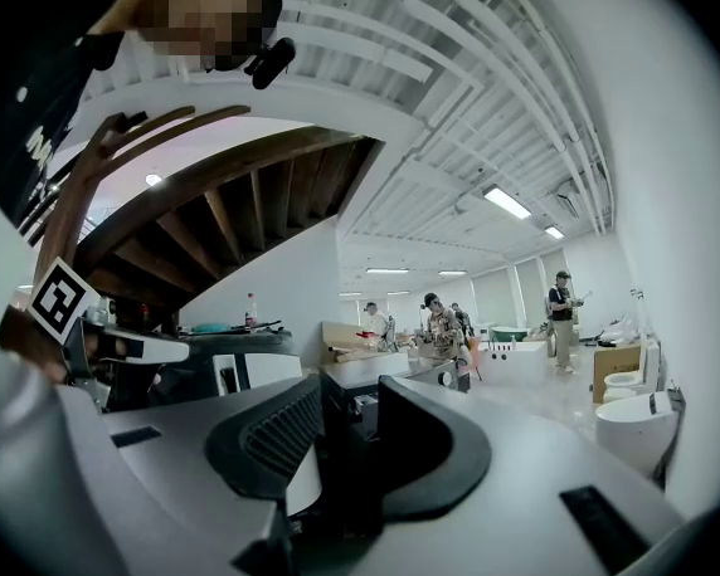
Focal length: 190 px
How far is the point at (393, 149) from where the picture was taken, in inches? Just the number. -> 51.5
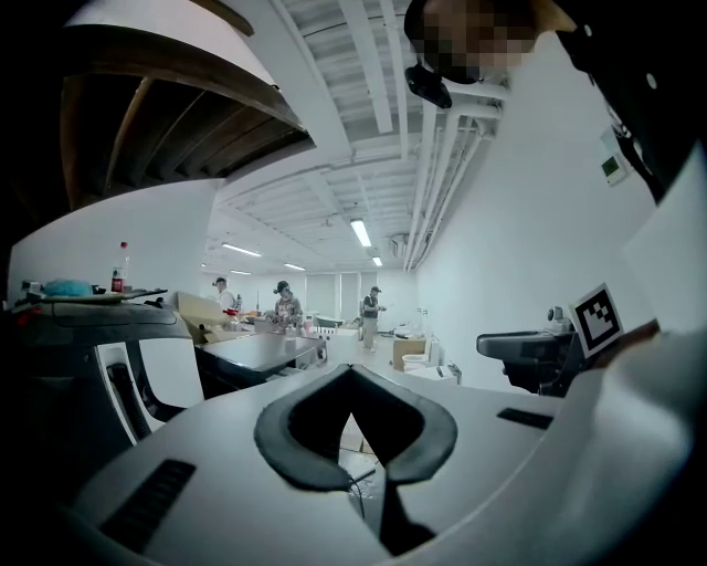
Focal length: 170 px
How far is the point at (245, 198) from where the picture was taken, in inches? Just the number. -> 86.0
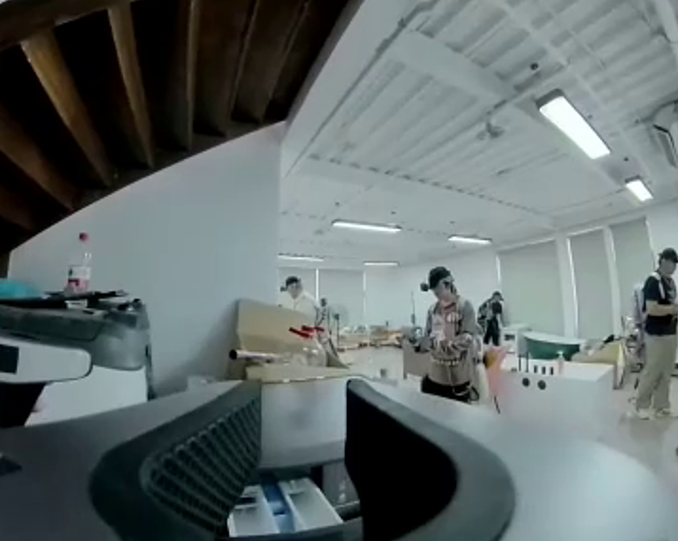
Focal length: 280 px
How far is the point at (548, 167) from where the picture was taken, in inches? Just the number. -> 115.0
